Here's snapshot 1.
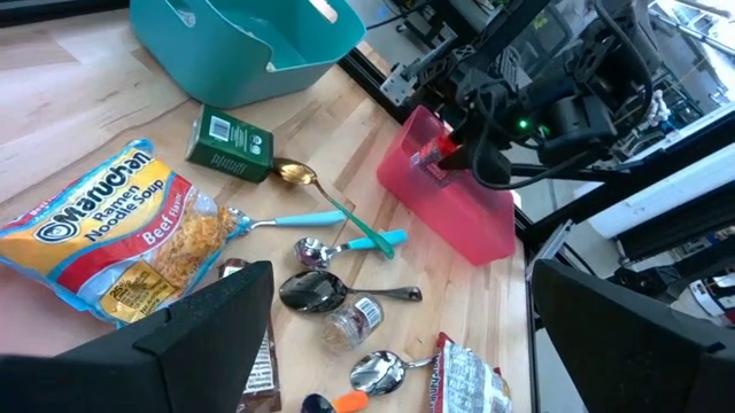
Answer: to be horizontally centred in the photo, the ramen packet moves right.
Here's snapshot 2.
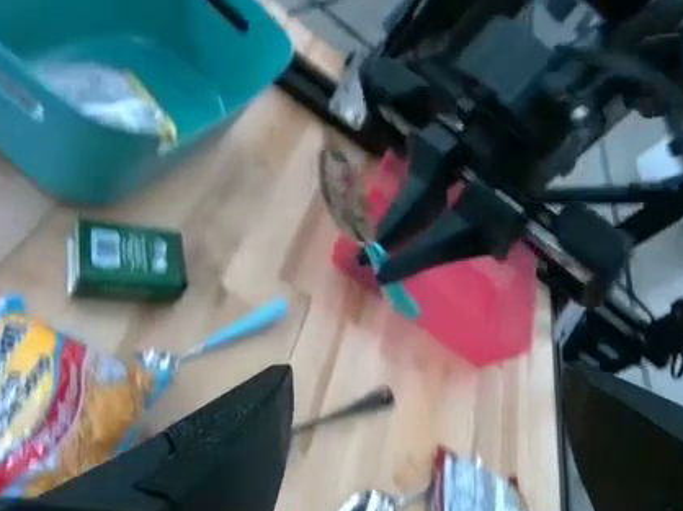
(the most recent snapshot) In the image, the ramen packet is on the right.
